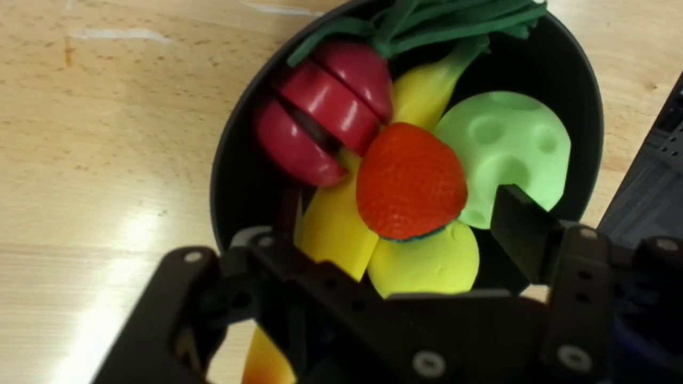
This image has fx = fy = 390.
the bumpy red fruit at (410, 181) vs the spot at (17, 162) farther ... spot at (17, 162)
depth of the spot at (224, 298) (inches) ... 4.2
d(the bumpy red fruit at (410, 181), the spot at (364, 104)) (inches) ... 1.4
the spot at (605, 57) or the spot at (54, 41) in front ... spot at (54, 41)
estimated depth of the spot at (394, 262) (inches) ... 7.1
